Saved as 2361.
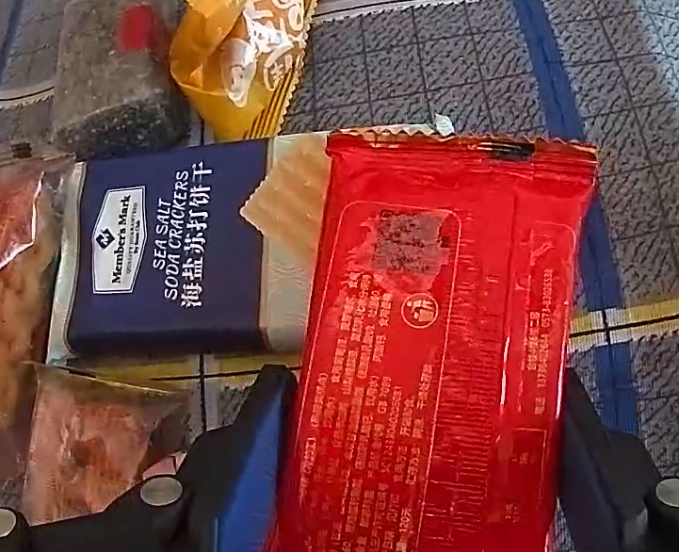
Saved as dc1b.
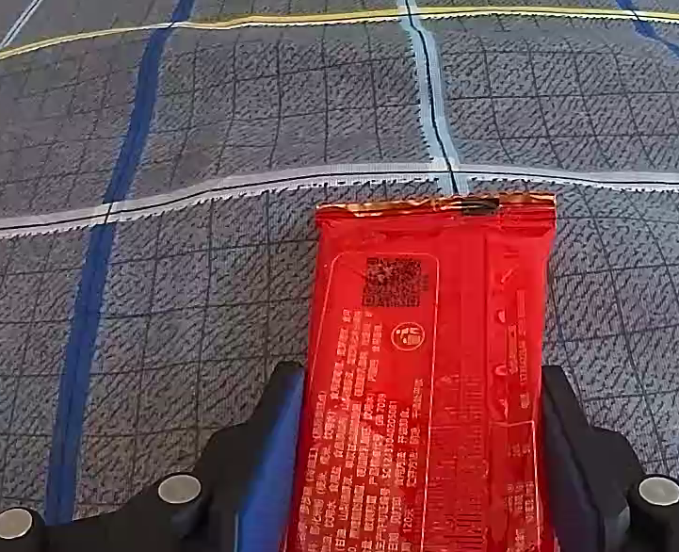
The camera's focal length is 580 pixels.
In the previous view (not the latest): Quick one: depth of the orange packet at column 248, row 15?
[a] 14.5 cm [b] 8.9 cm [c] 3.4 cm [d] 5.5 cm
a
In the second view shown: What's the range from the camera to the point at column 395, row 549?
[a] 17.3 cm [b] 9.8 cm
b
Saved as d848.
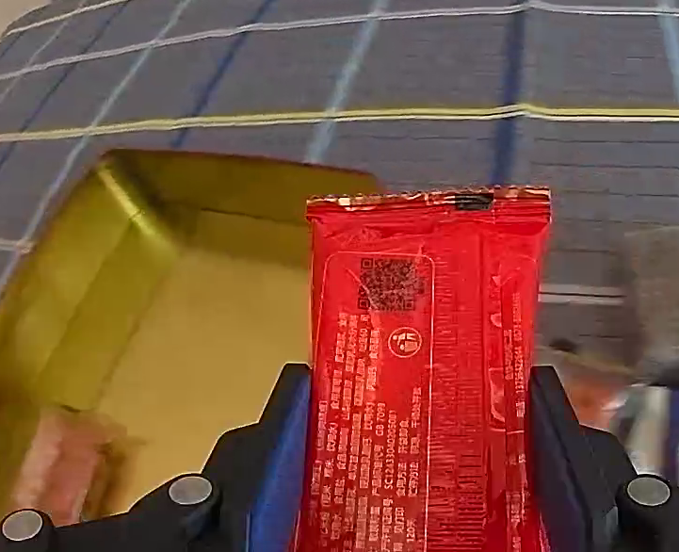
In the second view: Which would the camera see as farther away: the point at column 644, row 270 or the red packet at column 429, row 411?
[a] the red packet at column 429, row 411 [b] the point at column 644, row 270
b
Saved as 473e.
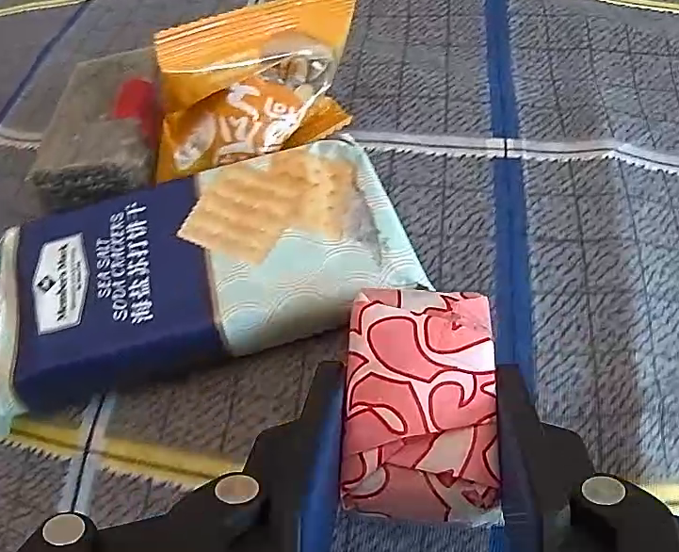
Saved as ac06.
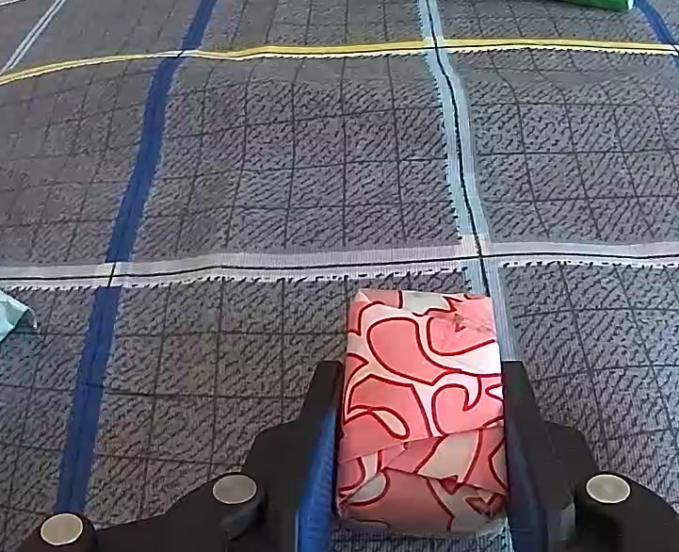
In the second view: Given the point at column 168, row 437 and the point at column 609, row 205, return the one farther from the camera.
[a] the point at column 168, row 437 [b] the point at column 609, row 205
b
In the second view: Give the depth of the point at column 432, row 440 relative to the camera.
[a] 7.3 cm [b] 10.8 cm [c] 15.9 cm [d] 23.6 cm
b
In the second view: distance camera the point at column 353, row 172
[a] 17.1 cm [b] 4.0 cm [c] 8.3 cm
a
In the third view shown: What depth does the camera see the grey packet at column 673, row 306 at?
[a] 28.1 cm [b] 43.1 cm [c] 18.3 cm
c
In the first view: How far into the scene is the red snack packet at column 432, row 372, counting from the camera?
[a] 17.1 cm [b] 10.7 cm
b
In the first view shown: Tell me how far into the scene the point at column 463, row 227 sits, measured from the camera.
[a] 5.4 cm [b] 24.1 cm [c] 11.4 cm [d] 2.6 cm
c
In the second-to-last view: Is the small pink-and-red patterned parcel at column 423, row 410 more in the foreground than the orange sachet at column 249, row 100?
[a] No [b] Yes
b
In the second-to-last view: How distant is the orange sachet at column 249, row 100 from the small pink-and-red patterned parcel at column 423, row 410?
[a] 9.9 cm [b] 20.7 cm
a
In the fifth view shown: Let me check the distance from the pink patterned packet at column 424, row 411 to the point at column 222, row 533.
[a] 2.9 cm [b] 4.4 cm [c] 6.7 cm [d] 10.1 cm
b
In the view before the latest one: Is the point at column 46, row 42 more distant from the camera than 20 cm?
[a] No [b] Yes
b
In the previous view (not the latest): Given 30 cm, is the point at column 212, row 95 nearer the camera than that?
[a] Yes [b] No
a
